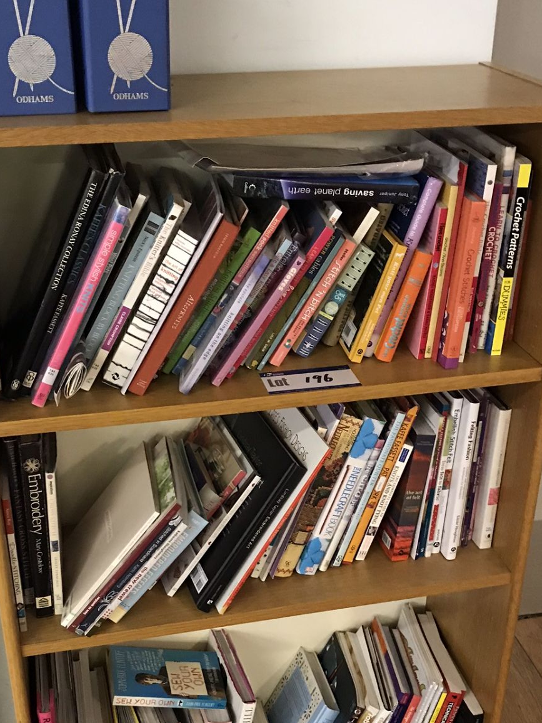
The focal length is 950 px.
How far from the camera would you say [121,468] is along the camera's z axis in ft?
5.05

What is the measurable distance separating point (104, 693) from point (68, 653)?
99mm

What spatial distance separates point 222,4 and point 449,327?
1.79 feet

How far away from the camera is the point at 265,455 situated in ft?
4.63

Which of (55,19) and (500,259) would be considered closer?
(55,19)

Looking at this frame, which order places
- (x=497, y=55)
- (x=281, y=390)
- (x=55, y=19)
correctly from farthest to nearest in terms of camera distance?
(x=497, y=55)
(x=281, y=390)
(x=55, y=19)

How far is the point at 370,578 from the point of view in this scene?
4.88ft

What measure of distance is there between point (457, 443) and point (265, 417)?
296 millimetres

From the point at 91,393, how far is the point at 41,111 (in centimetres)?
36

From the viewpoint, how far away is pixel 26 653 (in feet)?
4.39

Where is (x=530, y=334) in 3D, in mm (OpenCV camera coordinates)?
(376, -38, 1393)

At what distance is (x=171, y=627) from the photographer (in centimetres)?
139

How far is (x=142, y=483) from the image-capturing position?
55.5 inches

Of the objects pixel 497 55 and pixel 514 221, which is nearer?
pixel 514 221

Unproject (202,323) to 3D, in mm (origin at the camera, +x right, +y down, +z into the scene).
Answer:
(-91, -50, 1284)

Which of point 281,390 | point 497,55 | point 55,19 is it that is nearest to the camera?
point 55,19

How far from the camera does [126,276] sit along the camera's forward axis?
3.97 ft

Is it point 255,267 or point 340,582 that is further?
point 340,582

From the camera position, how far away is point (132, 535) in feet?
4.35

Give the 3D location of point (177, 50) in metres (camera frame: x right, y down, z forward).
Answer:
(-0.13, -0.43, 1.37)

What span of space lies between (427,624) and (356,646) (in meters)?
0.15

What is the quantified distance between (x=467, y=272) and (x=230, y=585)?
567 mm

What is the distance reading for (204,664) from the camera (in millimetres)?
1638
